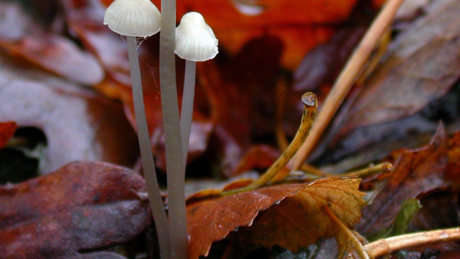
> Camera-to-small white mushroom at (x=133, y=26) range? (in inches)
I'd say 5.7 inches.
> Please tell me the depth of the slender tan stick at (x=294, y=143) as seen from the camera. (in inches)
5.9 inches, roughly.
